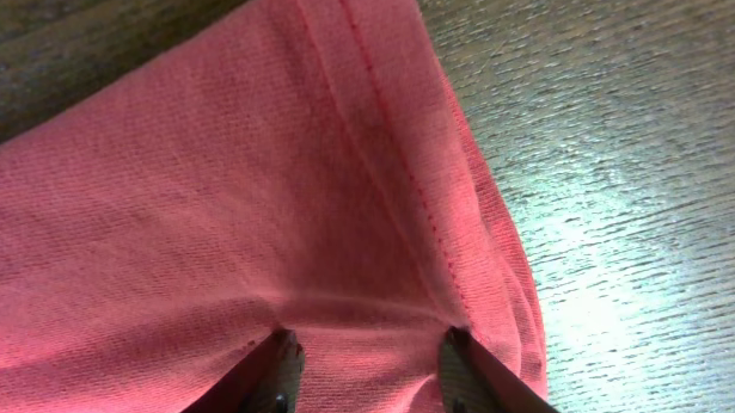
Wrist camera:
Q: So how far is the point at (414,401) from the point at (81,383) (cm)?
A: 8.3 cm
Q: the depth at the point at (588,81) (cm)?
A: 7.2 cm
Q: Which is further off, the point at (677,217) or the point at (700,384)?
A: the point at (700,384)
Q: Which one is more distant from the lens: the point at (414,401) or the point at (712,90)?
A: the point at (414,401)
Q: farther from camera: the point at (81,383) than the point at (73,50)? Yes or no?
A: yes
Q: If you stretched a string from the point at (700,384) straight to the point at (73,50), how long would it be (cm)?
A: 17.3 cm
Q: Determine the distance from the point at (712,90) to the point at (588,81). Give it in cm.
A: 2.5 cm
